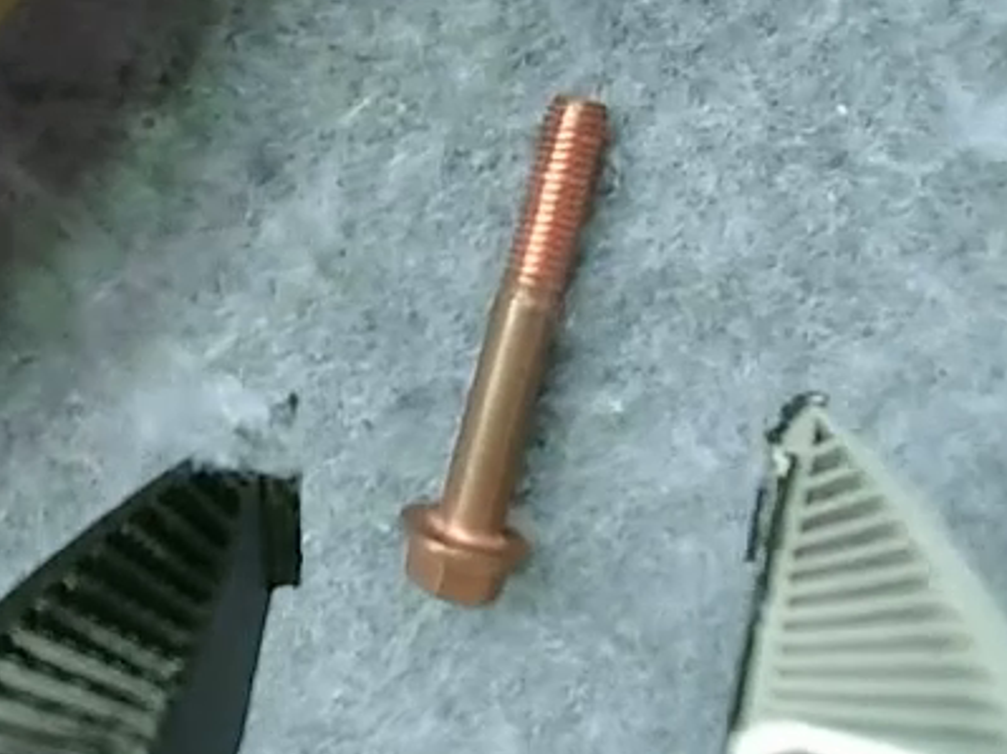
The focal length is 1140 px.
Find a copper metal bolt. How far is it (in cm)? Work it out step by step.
Position in the image: (508, 351)
Opposite edges: (451, 600), (553, 101)
Size in pixels = sqrt((553 - 451)^2 + (600 - 101)^2) = 509 px
True size ≈ 7.3 cm
Depth = focal length * true size / size in pixels = 1140 * 7.3 / 509 = 16.3 cm
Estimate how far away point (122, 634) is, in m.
0.096
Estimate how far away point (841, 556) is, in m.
0.102
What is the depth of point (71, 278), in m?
0.177
